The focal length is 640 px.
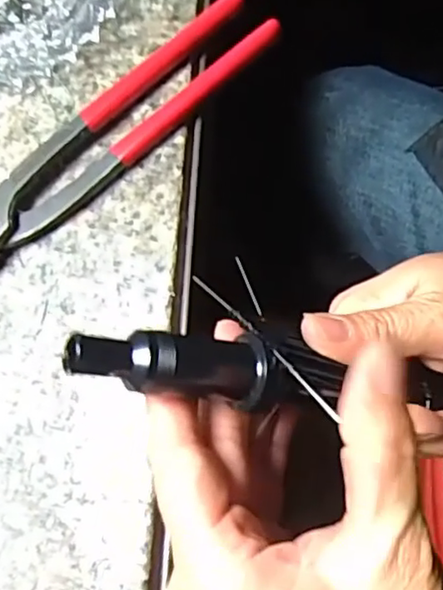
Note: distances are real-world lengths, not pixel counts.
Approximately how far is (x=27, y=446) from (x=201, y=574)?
0.162 metres

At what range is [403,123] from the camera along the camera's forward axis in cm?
46.2

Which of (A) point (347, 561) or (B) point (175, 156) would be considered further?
(B) point (175, 156)

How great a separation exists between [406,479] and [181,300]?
176 mm

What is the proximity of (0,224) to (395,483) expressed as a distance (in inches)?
9.30

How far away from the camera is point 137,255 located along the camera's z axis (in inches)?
12.46

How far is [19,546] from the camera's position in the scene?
0.284m

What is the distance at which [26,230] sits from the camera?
1.066 ft

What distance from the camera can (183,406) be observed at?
185 mm

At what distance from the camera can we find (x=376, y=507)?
0.157m

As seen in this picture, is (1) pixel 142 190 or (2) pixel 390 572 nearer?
(2) pixel 390 572

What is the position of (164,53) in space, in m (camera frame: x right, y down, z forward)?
(-0.029, -0.123, 0.339)

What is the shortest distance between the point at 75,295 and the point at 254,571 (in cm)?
19.1

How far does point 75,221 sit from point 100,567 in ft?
0.537

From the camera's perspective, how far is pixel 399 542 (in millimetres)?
155

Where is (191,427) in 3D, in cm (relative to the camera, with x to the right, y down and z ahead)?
(-0.8, 3.8, 18.2)

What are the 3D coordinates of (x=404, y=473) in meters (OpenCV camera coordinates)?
(0.046, 0.045, 0.158)

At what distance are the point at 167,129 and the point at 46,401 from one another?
0.481 feet

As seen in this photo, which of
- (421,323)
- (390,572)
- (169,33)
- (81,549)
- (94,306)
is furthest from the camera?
(169,33)

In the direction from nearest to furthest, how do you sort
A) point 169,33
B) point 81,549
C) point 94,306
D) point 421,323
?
1. point 421,323
2. point 81,549
3. point 94,306
4. point 169,33

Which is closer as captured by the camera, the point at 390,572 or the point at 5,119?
the point at 390,572

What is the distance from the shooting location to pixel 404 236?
0.472 meters

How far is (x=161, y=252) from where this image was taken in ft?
1.031
